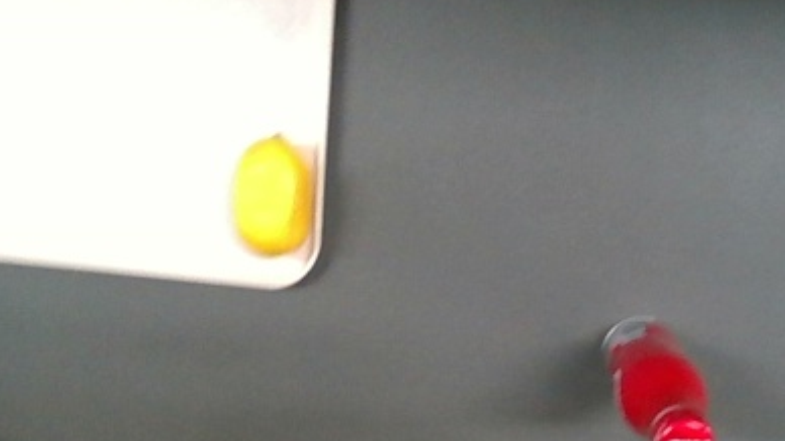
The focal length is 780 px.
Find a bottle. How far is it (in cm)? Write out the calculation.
Location: (660, 393)
Opposite edges: (624, 418), (696, 370)
Apparent span = sqrt((696 - 624)^2 + (418 - 370)^2) = 87 px
Physical span: about 5.1 cm
Distance from the camera = focal length * physical span / apparent span = 780 * 5.1 / 87 = 45.7 cm
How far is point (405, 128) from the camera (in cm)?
55.1
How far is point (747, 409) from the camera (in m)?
0.58
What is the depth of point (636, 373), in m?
0.46
